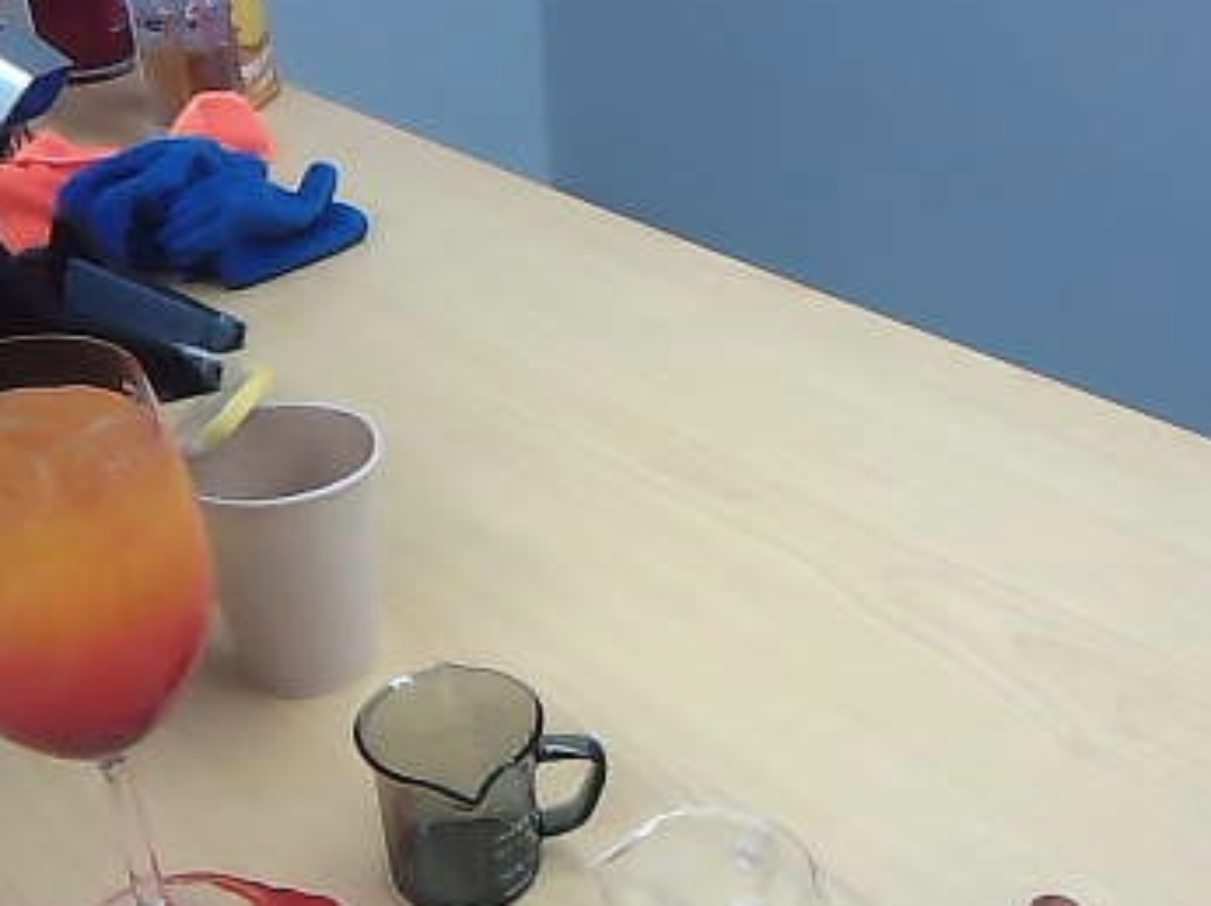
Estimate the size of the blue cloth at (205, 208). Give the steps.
Physical size ≈ 16.8 cm
Edges: (64, 186), (361, 234)
Size in the image = √((361 − 64)² + (234 − 186)²) = 301 px
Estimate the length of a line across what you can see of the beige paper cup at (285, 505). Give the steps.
Physical size ≈ 11.0 cm
Edges: (285, 404), (285, 694)
Size in the image = 694 − 404 = 290 px
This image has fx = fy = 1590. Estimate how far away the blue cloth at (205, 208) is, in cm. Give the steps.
Distance from the camera = focal length × physical size / size in the image = 1590 × 16.8 / 301 = 88.7 cm
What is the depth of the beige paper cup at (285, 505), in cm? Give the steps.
Distance from the camera = focal length × physical size / size in the image = 1590 × 11.0 / 290 = 60.3 cm
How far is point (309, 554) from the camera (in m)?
0.569
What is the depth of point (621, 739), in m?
0.584
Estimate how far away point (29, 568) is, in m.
0.375
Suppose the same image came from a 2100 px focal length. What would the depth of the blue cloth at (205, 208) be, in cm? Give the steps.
Distance from the camera = focal length × physical size / size in the image = 2100 × 16.8 / 301 = 117.2 cm
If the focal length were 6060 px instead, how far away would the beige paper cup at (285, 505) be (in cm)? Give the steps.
Distance from the camera = focal length × physical size / size in the image = 6060 × 11.0 / 290 = 229.9 cm
